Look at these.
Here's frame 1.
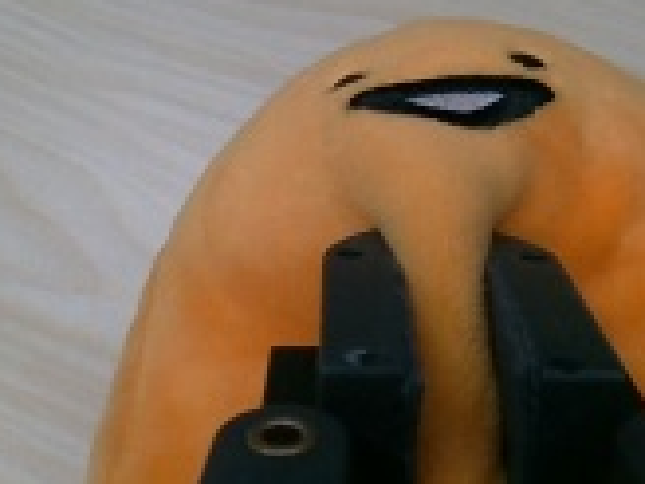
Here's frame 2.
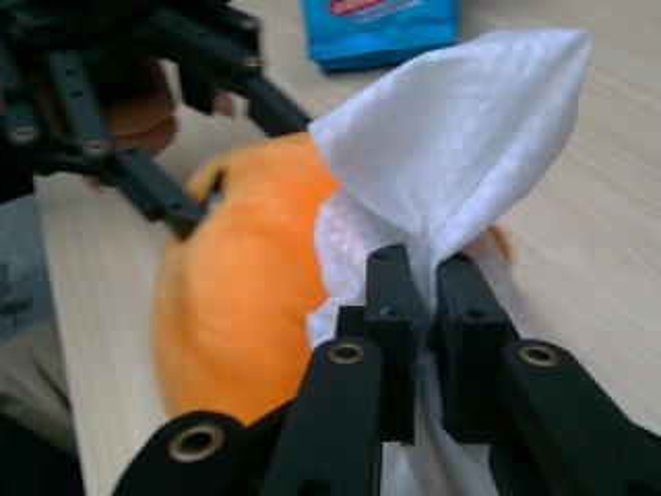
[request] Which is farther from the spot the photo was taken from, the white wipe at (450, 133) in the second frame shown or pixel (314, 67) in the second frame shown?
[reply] Pixel (314, 67) in the second frame shown is more distant.
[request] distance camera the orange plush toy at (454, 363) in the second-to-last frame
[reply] Approximately 9.2 cm.
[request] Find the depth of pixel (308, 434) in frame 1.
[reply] It's 7.0 cm away.
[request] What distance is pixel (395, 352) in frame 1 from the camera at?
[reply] 7.8 cm or so.
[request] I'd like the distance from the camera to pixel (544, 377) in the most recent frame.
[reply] It's roughly 6.0 cm from the lens.
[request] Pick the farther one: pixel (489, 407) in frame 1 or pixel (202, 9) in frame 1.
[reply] Pixel (202, 9) in frame 1 sits farther back.
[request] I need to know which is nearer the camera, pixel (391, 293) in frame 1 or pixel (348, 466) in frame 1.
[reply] Pixel (348, 466) in frame 1 is closer.
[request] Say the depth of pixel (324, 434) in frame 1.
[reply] 7.0 cm from the camera.
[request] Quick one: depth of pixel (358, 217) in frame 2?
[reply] Its depth is about 11.0 cm.
